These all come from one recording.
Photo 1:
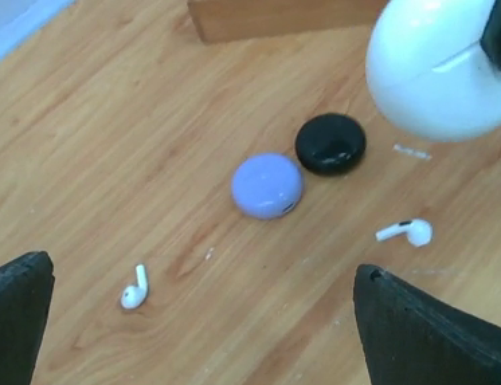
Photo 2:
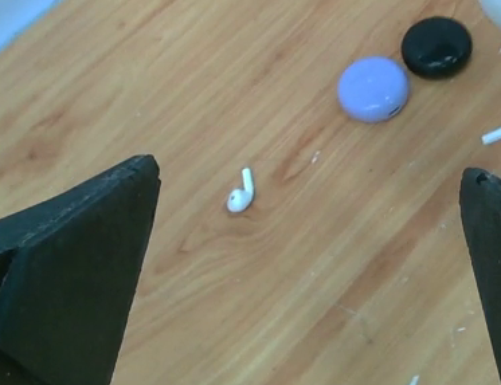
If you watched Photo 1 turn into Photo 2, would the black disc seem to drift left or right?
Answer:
Right.
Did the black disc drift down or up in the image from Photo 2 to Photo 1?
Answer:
Down.
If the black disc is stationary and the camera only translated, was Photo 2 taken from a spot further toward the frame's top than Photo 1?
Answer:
No.
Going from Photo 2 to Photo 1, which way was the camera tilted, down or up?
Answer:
Up.
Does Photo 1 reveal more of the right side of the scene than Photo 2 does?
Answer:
Yes.
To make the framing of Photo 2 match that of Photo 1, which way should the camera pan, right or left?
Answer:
Right.
